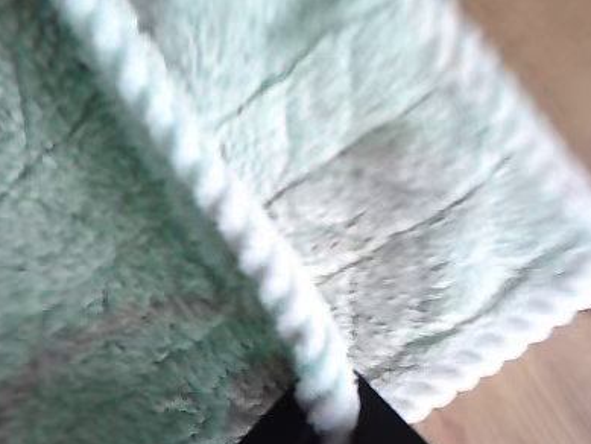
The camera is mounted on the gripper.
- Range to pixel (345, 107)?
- About 147 millimeters.
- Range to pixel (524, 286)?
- About 150 millimeters.
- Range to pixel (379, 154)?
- About 147 millimeters.
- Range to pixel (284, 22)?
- About 145 millimeters.
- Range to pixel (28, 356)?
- About 146 millimeters.
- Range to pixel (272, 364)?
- About 146 millimeters.
